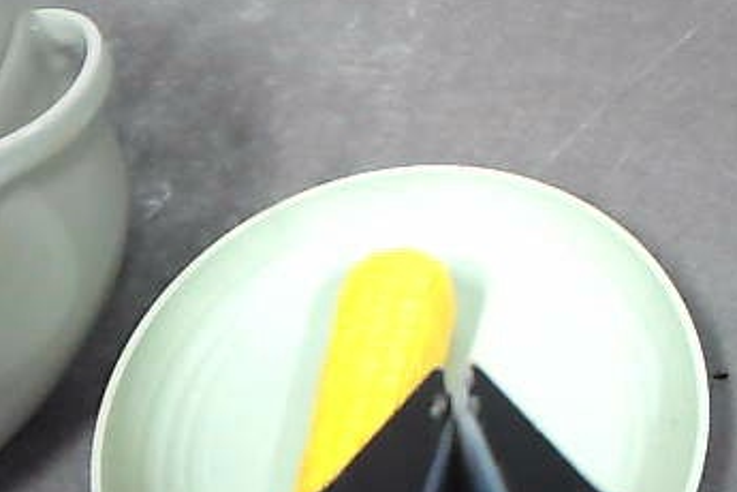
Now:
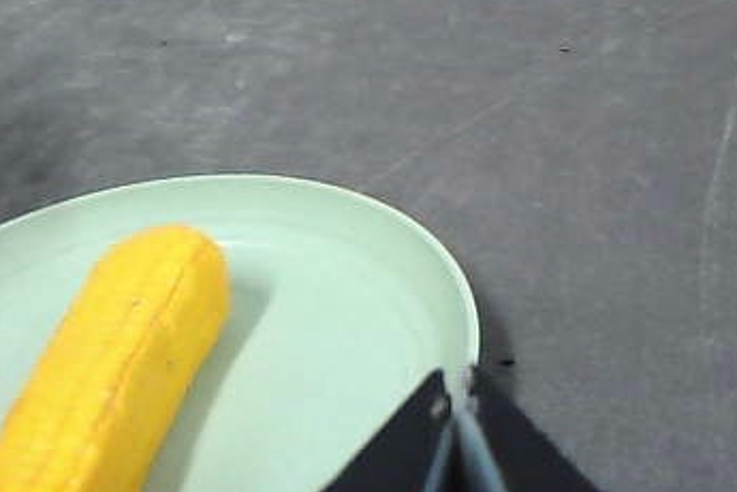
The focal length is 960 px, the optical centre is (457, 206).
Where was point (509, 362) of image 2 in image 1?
[723, 376]
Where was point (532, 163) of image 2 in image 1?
[726, 121]
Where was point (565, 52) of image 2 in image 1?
out of view
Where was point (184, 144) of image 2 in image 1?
[370, 95]
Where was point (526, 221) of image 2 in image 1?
[725, 198]
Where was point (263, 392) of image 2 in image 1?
hidden
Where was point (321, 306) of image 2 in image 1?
[537, 310]
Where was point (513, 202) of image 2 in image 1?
[710, 173]
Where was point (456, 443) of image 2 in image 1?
on the gripper
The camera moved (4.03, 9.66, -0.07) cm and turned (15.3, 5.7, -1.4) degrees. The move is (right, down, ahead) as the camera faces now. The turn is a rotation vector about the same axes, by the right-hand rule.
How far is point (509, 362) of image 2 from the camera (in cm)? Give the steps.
Same point in image 1: (723, 376)
Lens distortion: small
With the camera's turn undone = (723, 376) rotated by (-15.3, -5.7, 1.4) degrees = (633, 659)
Shift in y = 659 - 362 = 297 px
Pixels from centre = 659 - 206 = 453 px
Depth = (focal length · move down - pixels from centre · move ahead) / shift = (960 · 9.66 - 453 · (-0.07)) / 297 = (9273.6 - (-31.71)) / 297 = 9305.31 / 297 = 31.3 cm
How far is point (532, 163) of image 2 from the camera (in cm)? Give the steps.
Same point in image 1: (726, 121)
Lens distortion: small
With the camera's turn undone = (726, 121) rotated by (-15.3, -5.7, 1.4) degrees = (627, 384)
Shift in y = 384 - 163 = 221 px
Pixels from centre = 384 - 206 = 178 px
Depth = (focal length · move down - pixels from centre · move ahead) / shift = (960 · 9.66 - 178 · (-0.07)) / 221 = (9273.6 - (-12.46)) / 221 = 9286.06 / 221 = 42.0 cm
